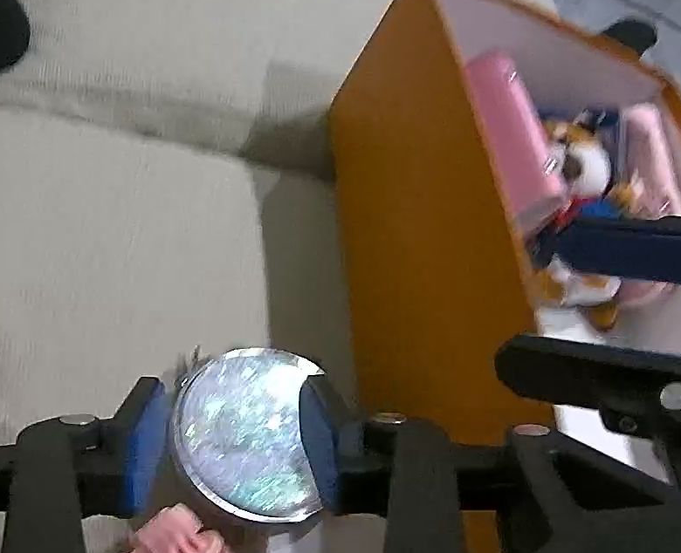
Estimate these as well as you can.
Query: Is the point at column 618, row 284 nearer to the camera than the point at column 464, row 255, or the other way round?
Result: point at column 464, row 255
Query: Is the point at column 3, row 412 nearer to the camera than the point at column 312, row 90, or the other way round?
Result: point at column 3, row 412
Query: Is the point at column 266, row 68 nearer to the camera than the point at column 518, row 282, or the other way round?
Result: point at column 518, row 282
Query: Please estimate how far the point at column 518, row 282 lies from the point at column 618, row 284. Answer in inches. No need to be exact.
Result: 8
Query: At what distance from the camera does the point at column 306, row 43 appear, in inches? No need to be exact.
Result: 16
